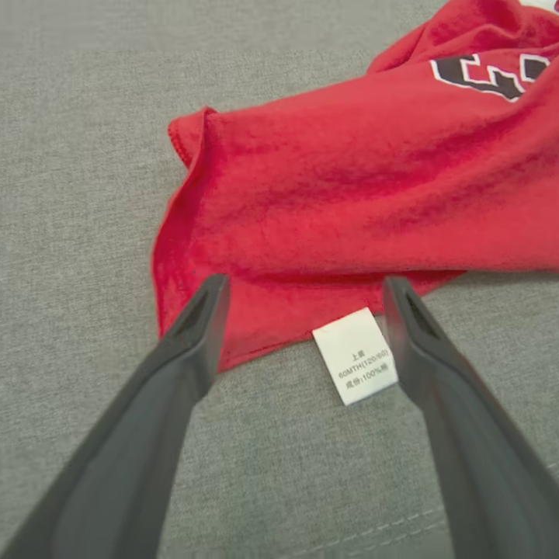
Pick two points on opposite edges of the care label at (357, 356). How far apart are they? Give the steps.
Real size ≈ 3.2 cm
Opposite edges: (341, 318), (374, 394)
Size in pixels = √((374 - 341)² + (394 - 318)²) = 83 px
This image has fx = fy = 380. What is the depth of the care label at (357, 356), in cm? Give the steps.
Distance from the camera = focal length × real size / size in pixels = 380 × 3.2 / 83 = 14.7 cm
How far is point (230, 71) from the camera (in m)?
0.23
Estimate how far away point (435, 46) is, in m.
0.21
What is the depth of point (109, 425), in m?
0.07
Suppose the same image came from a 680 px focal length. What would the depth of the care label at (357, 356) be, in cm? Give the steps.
Distance from the camera = focal length × real size / size in pixels = 680 × 3.2 / 83 = 26.2 cm
